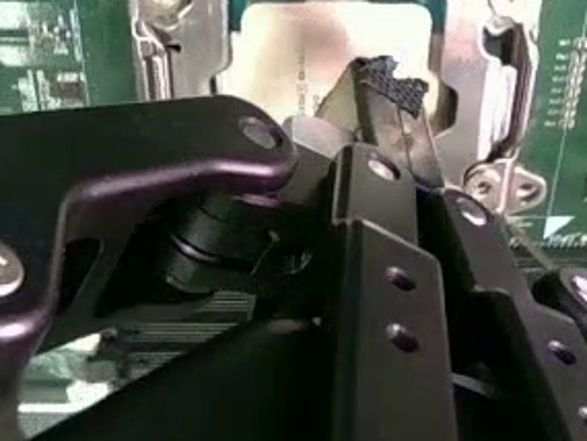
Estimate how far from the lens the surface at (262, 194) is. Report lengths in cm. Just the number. 11.1
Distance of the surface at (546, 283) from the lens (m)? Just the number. 0.120
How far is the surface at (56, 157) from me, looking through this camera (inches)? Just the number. 3.5
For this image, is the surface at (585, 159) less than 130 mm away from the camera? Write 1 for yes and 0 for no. 0
